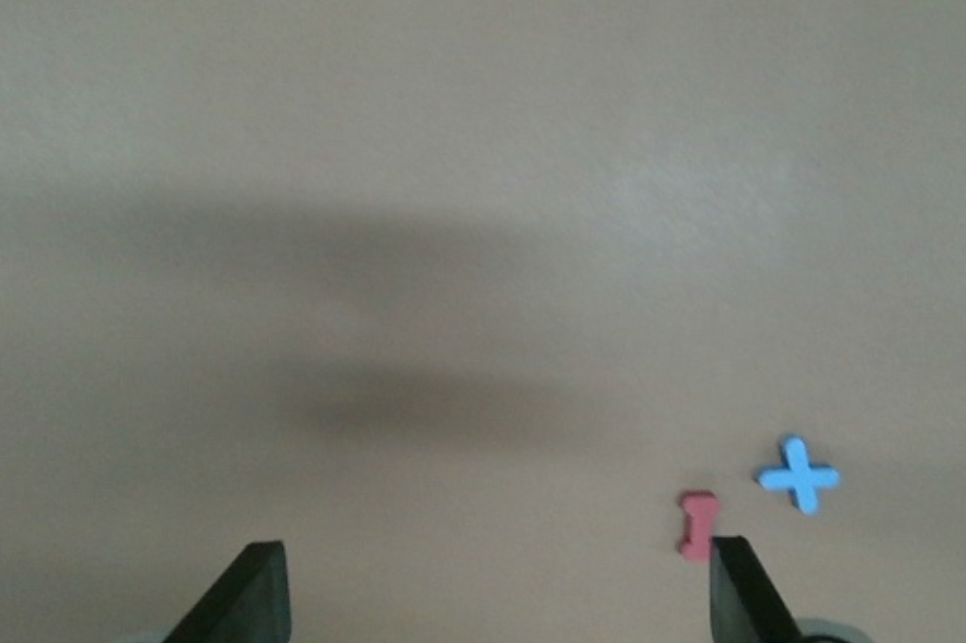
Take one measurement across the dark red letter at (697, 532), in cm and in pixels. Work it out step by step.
Actual size ~ 3.5 cm
Endpoints: (696, 562), (699, 492)
Apparent size = sqrt((699 - 696)**2 + (562 - 492)**2) = 70 px
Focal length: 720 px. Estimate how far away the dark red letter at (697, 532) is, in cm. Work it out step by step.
Distance = focal length * actual size / apparent size = 720 * 3.5 / 70 = 36.0 cm
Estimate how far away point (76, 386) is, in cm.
32.8
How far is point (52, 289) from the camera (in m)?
0.323
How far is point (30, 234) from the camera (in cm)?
32.0
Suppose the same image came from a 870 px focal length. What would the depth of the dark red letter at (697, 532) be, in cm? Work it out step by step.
Distance = focal length * actual size / apparent size = 870 * 3.5 / 70 = 43.5 cm
